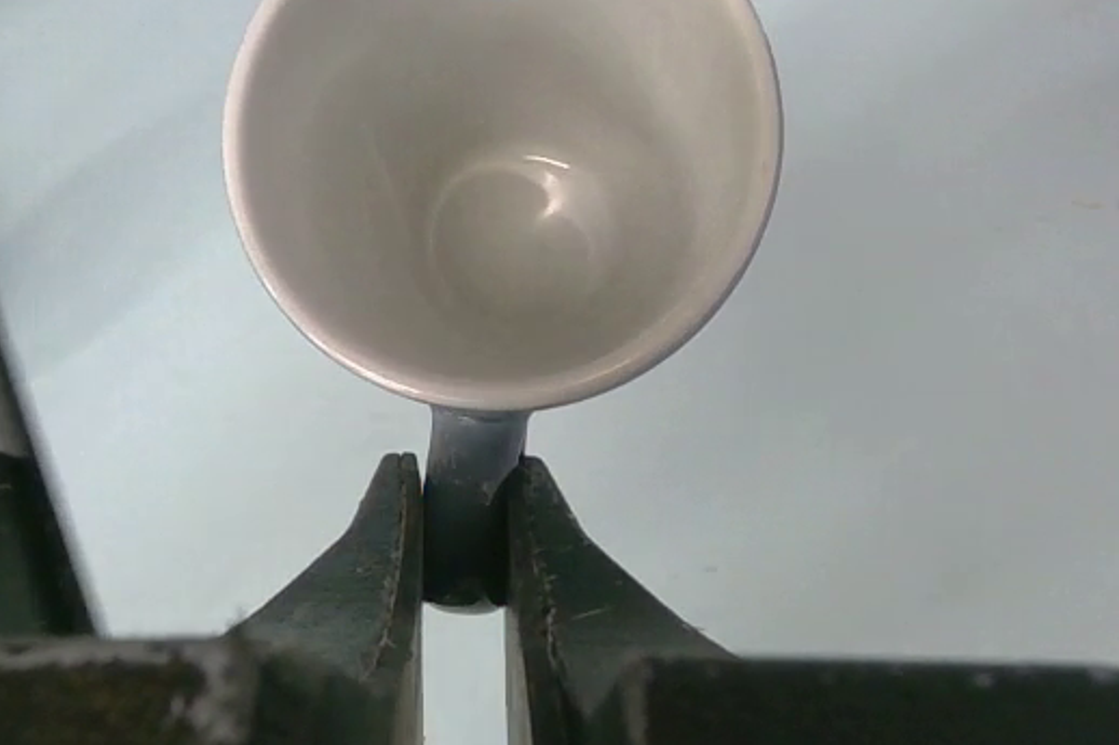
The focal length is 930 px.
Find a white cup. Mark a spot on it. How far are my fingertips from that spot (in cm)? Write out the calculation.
Where the fingertips would meet: pixel (471, 475), depth ≈ 14.9 cm
White cup: pixel (508, 126), depth ≈ 15.2 cm
Forward = object depth - fingertip depth = 15.2 - 14.9 = 0.3 cm
Right of the fingertips ≈ 0.6 cm
Down from the fingertips ≈ -5.7 cm
Distance = sqrt(forward^2 + right^2 + down^2) = sqrt(0.3^2 + 0.6^2 + (-5.7)^2) = 5.7 cm
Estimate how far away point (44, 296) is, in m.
0.470
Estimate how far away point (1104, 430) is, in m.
0.303
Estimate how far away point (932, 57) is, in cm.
35.8
